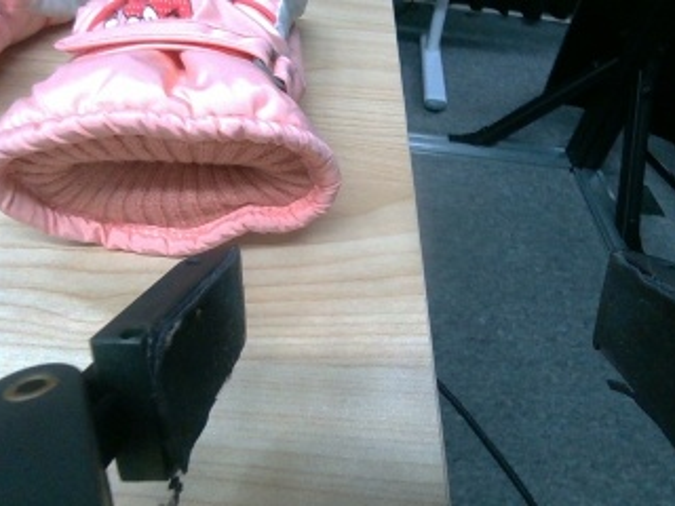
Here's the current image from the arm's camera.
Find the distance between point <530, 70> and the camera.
It's about 160.2 centimeters away.
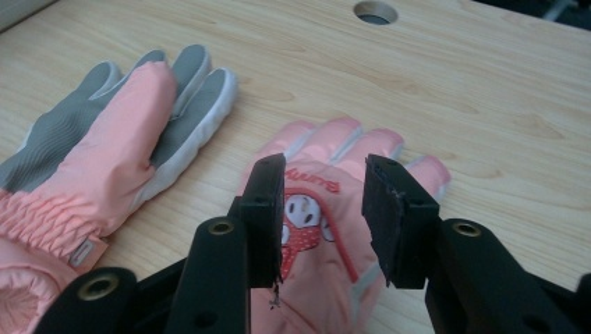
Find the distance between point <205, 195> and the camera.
It's about 19.8 centimeters away.
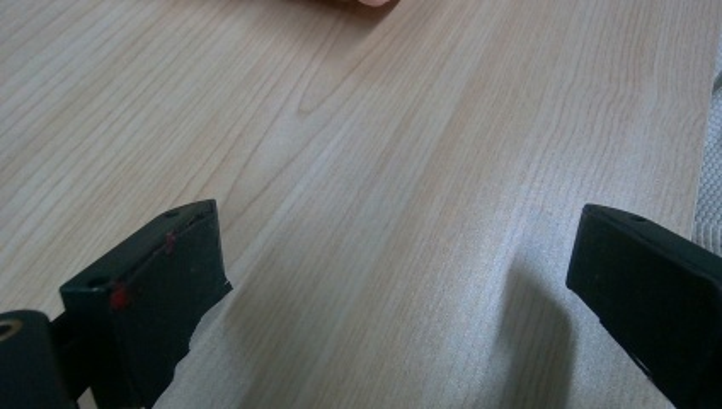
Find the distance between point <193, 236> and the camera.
It's about 7.6 centimeters away.
